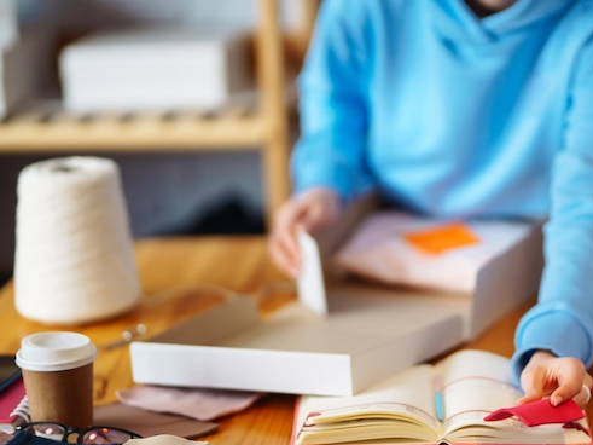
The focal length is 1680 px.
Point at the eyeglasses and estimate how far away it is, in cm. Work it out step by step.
Pixel: (83, 435)
Opposite edges: (18, 427), (140, 437)
Size in pixels = sqrt((140 - 18)^2 + (437 - 427)^2) = 122 px
True size ≈ 11.7 cm
Depth = focal length * true size / size in pixels = 1680 * 11.7 / 122 = 161.1 cm
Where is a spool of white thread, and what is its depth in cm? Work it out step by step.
Pixel: (73, 242)
Opposite edges: (68, 157), (77, 323)
Size in pixels = sqrt((77 - 68)^2 + (323 - 157)^2) = 166 px
True size ≈ 19.0 cm
Depth = focal length * true size / size in pixels = 1680 * 19.0 / 166 = 192.3 cm
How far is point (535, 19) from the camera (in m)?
1.93
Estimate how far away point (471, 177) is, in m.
2.13
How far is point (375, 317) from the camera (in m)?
1.91
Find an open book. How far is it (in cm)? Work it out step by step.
Pixel: (431, 412)
Opposite edges: (296, 417), (586, 420)
Size in pixels = sqrt((586 - 296)^2 + (420 - 417)^2) = 290 px
True size ≈ 28.2 cm
Depth = focal length * true size / size in pixels = 1680 * 28.2 / 290 = 163.4 cm
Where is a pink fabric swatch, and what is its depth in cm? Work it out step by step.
Pixel: (187, 400)
Opposite edges: (116, 394), (259, 398)
Size in pixels = sqrt((259 - 116)^2 + (398 - 394)^2) = 143 px
True size ≈ 14.6 cm
Depth = focal length * true size / size in pixels = 1680 * 14.6 / 143 = 171.5 cm
